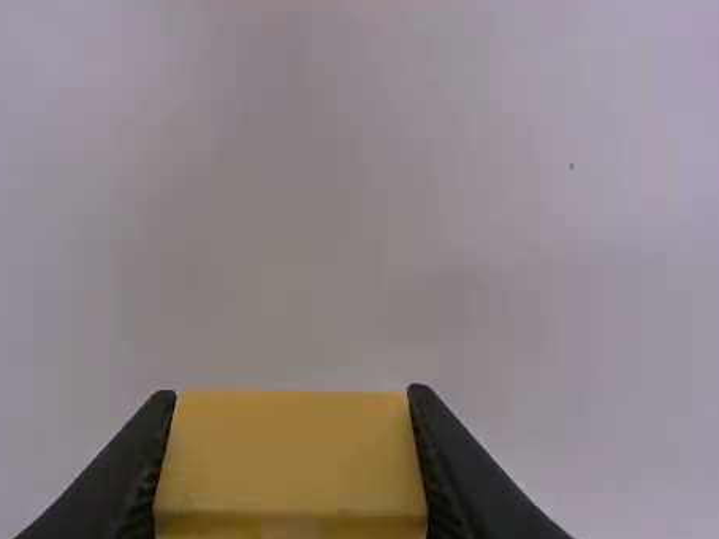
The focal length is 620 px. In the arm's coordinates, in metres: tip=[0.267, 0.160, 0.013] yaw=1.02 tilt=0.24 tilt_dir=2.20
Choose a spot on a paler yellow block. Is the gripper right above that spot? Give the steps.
Paler yellow block: pixel (277, 481)
Where the gripper would land: (293, 423)
Offset right in the picture ≈ -0.003 m
Offset up in the picture ≈ 0.007 m, after correcting for the viewing angle (in raw pixels, the point is below the landing spot)
Picture right, in the arm's axes = (cos(yaw), sin(yaw)) = (cos(1.02), sin(1.02)) = (0.523, 0.852)
Picture up, in the arm's axes = (-sin(yaw), cos(yaw)) = (-0.852, 0.523)
Move = offset right × picture right + offset up × picture up = -0.003 × (0.523, 0.852) + 0.007 × (-0.852, 0.523) = (-0.008, 0.001) m
New position = tip + move = (0.267, 0.160) + (-0.008, 0.001) = (0.259, 0.161) m
Distance to move = √((-0.008)² + 0.001²) = 0.008 m
Lined up (within 0.02 m)? 0.008 < 0.02, so yes
